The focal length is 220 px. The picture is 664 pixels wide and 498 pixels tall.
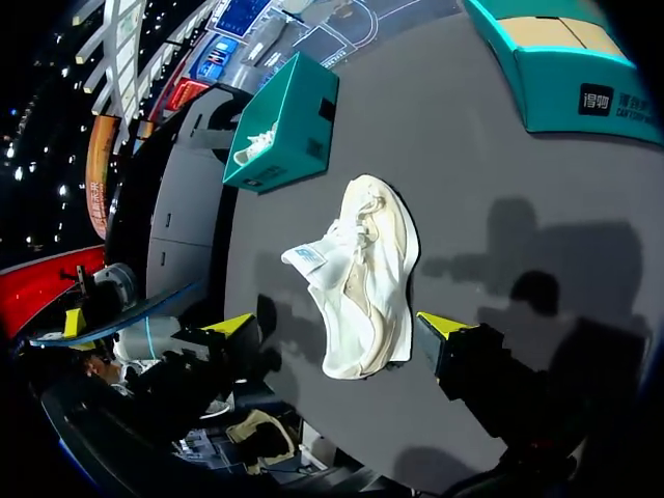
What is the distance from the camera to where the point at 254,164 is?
0.457 m

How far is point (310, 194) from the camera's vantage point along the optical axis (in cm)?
50.0

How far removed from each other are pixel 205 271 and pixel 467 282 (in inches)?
103.38

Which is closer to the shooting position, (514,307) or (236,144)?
(514,307)

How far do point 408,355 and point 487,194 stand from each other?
9.53 inches

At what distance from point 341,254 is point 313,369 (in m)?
0.317

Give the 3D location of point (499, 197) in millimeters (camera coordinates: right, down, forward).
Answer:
(205, -52, 217)

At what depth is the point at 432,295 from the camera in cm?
27.1

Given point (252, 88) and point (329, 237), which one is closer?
point (329, 237)

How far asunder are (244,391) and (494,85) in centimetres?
140.1

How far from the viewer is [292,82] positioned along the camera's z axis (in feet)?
1.260

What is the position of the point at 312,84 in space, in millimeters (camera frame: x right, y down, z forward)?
(-56, -366, 426)

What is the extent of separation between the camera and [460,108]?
257 mm

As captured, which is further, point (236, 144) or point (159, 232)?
point (159, 232)

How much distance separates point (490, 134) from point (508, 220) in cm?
12.4

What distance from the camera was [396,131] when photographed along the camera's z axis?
0.345 m

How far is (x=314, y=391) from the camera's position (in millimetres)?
402

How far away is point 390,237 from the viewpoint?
0.279 meters

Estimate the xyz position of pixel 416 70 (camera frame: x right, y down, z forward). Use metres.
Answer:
(0.158, -0.333, 0.317)

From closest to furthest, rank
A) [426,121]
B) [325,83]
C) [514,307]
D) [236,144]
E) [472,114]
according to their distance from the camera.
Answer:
[514,307] → [472,114] → [426,121] → [325,83] → [236,144]

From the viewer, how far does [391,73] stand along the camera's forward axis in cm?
36.3

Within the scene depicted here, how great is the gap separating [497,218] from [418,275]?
135 millimetres

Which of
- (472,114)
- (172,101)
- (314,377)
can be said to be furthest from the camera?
(172,101)
